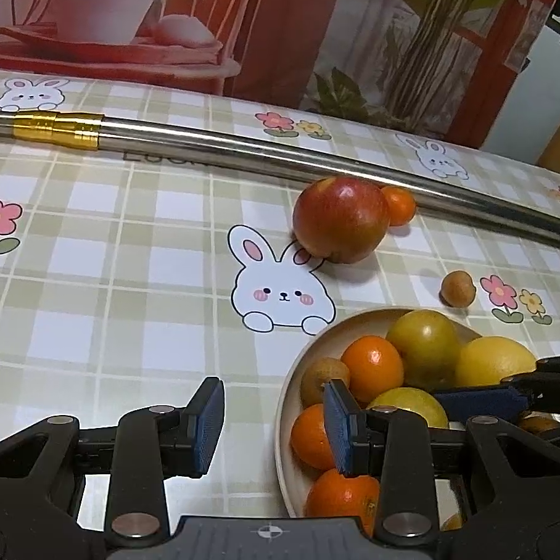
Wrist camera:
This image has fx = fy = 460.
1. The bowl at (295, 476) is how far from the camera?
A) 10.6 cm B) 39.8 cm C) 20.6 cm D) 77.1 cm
C
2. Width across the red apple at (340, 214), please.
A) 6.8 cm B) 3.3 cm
A
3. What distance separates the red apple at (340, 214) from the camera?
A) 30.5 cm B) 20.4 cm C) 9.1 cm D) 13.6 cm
A
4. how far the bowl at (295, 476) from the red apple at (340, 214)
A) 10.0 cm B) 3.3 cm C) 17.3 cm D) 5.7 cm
C
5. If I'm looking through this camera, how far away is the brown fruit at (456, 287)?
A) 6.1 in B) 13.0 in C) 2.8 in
B
